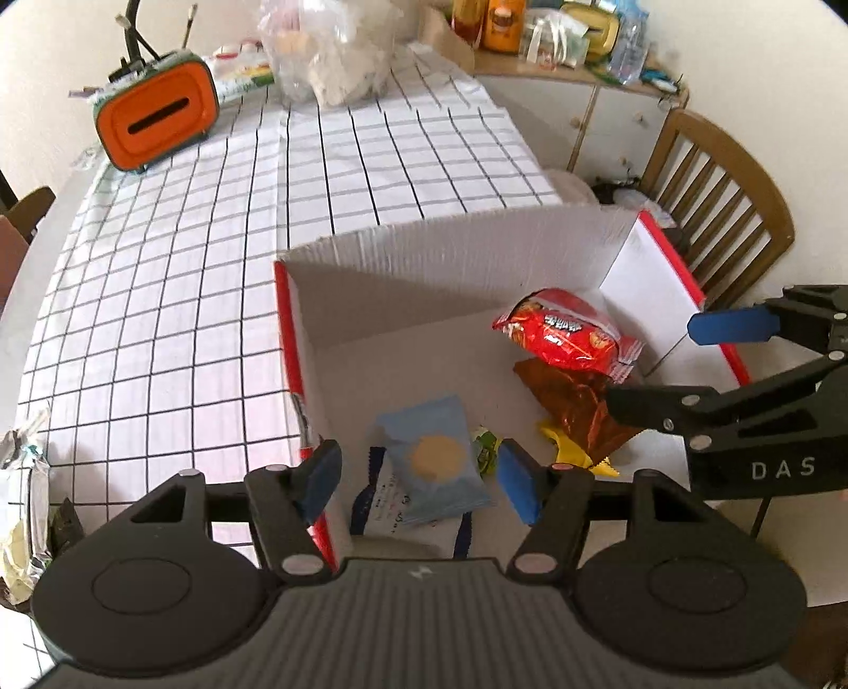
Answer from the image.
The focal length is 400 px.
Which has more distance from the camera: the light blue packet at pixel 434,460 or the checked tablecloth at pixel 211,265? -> The checked tablecloth
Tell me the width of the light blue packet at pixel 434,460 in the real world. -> ~5.2 centimeters
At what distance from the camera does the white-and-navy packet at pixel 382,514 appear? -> ~24.2 centimeters
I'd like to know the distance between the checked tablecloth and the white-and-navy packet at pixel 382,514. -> ~30.0 centimeters
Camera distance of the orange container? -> ~40.7 centimeters
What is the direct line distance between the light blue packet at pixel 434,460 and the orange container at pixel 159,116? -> ~59.0 centimeters
